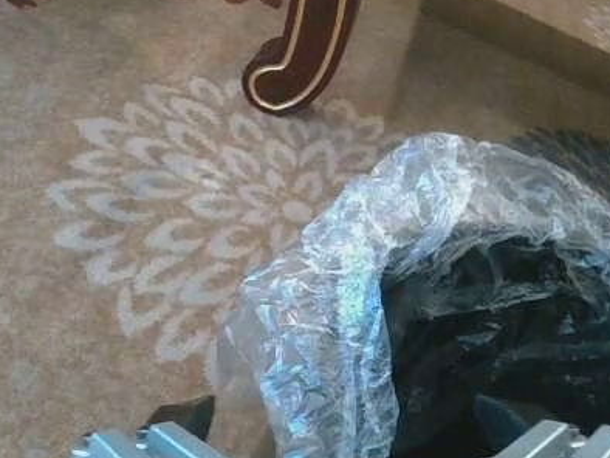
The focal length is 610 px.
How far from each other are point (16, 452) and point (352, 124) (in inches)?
20.75

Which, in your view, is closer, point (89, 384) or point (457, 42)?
point (89, 384)

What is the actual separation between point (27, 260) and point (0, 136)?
150 mm

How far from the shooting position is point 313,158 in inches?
27.39

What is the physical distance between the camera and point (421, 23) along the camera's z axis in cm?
102.5

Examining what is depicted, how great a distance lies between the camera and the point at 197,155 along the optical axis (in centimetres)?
64.1

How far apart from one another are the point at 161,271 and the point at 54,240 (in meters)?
0.091

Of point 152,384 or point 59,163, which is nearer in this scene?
point 152,384

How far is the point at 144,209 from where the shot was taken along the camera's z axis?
0.567 m

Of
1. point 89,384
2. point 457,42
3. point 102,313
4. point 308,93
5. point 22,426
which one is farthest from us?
point 457,42

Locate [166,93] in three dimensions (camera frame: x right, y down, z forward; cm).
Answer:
(-15.3, -15.0, 69.5)

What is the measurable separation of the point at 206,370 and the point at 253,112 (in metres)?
0.349

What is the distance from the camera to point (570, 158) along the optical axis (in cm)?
88.1

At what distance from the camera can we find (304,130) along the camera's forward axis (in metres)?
0.725

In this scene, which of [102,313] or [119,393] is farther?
[102,313]

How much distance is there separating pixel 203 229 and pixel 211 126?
155mm

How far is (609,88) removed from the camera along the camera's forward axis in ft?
3.584

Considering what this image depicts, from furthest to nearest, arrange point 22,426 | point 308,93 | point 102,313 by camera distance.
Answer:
1. point 308,93
2. point 102,313
3. point 22,426

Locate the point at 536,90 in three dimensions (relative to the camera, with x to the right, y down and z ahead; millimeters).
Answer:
(375, -222, 994)

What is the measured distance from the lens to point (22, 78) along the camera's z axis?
2.093 feet

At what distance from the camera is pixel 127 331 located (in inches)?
18.73

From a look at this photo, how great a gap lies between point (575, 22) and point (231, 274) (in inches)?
41.79

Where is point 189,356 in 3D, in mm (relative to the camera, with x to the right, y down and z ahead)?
(-90, 101, 477)
